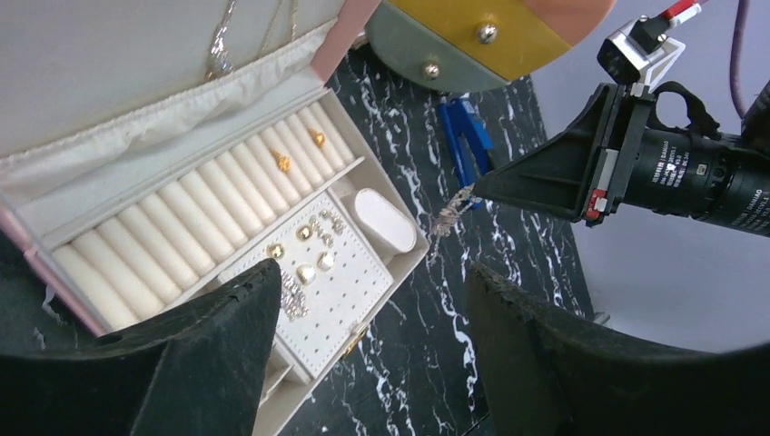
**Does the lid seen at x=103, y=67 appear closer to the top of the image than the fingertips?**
Yes.

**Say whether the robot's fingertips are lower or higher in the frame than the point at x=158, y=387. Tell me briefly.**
In the frame, the robot's fingertips appear higher than the point at x=158, y=387.

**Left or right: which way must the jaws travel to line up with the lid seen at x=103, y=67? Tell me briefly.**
With the gripper as reference, the lid seen at x=103, y=67 sits to the left.

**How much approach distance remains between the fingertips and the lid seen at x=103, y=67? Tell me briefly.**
The approach depth from the fingertips to the lid seen at x=103, y=67 is about 6.3 centimeters.

